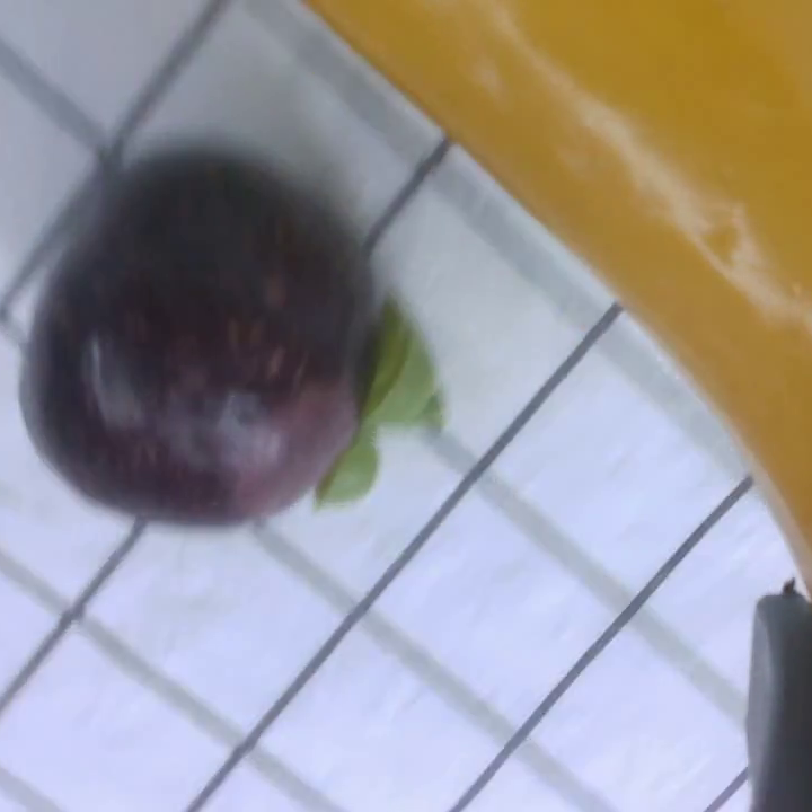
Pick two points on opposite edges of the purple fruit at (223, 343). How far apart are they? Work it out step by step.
Real size ≈ 5.5 cm
Edges: (38, 306), (367, 372)
Apparent size = √((367 − 38)² + (372 − 306)²) = 336 px
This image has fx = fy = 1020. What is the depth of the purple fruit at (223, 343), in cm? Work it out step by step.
Distance from the camera = focal length × real size / apparent size = 1020 × 5.5 / 336 = 16.7 cm
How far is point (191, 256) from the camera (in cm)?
16.3
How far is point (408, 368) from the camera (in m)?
0.197
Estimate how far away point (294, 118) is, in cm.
20.6
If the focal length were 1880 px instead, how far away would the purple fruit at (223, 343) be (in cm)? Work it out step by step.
Distance from the camera = focal length × real size / apparent size = 1880 × 5.5 / 336 = 30.8 cm
